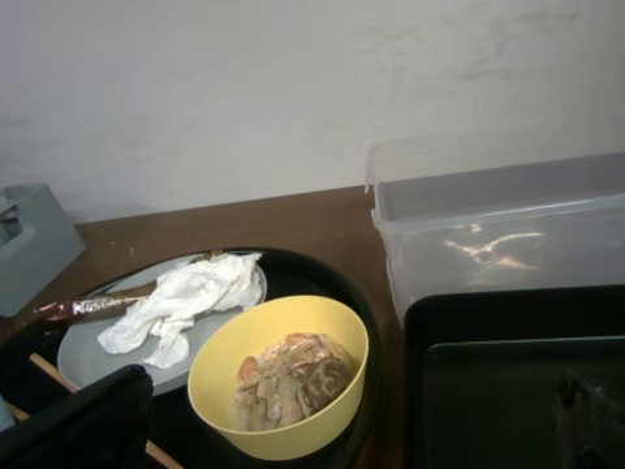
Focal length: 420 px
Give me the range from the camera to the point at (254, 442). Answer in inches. 9.2 inches
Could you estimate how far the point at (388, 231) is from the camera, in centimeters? 28.4 centimeters
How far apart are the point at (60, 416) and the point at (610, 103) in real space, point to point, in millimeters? 657 millimeters
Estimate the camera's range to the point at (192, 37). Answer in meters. 0.556 meters
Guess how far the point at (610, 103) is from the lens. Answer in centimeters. 52.1 centimeters
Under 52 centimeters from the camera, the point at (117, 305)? Yes
